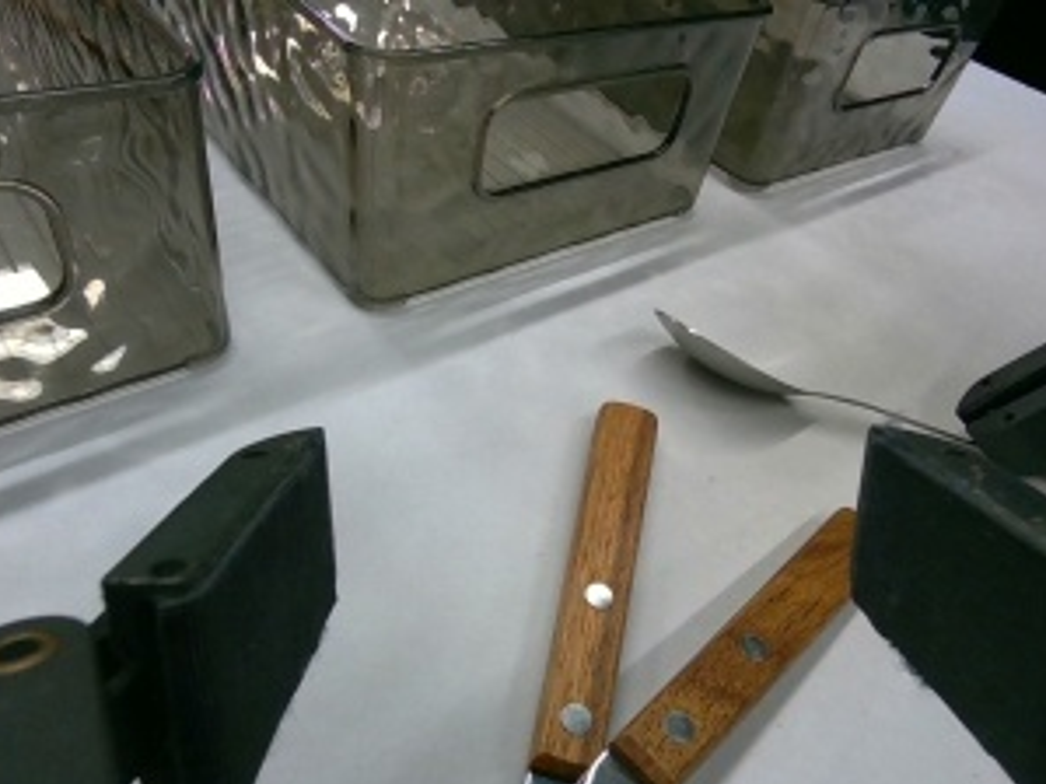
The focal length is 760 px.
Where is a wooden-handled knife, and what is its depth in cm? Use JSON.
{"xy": [568, 743], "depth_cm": 14.0}
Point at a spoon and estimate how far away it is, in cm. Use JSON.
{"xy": [711, 358], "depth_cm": 22.7}
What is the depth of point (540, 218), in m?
0.24
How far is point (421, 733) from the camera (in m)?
0.15
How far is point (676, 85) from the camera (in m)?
0.25
